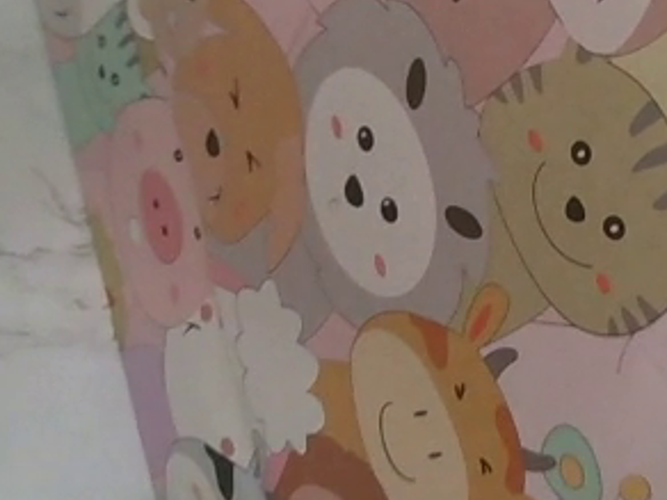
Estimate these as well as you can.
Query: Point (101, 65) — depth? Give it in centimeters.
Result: Somewhere near 29.1 centimeters.
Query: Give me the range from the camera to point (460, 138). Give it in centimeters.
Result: Roughly 18.3 centimeters.
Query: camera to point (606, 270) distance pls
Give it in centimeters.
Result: Close to 15.9 centimeters.
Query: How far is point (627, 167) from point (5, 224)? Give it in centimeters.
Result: Looks like 20.5 centimeters.
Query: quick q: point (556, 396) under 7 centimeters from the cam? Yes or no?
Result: No
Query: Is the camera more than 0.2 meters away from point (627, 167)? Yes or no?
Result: No
